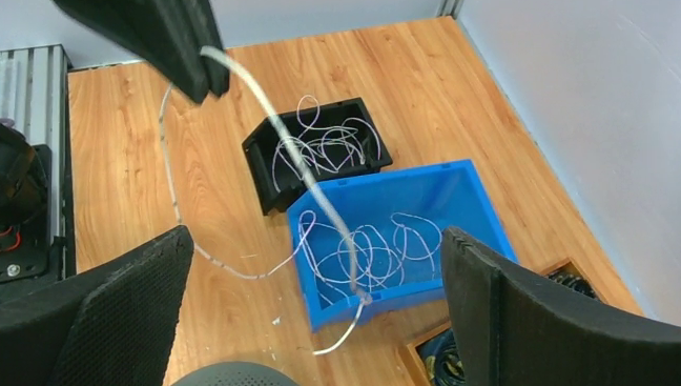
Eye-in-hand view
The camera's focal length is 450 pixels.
how much further is the surface at (x=68, y=108) than the surface at (x=153, y=291) from the cam
Report lengths in cm. -> 56.9 centimeters
Tell me the distance from the viewpoint to the surface at (x=253, y=330). Report lengths in cm. -> 55.5 centimeters
How far is the surface at (x=642, y=4) from where the picture was taken (cm)? -> 53.8 centimeters
Say the depth of the surface at (x=528, y=342). Report lengths in cm. -> 8.5 centimeters
am i right that the surface at (x=473, y=348) is further from camera than the surface at (x=552, y=193)
(Y/N) -> N
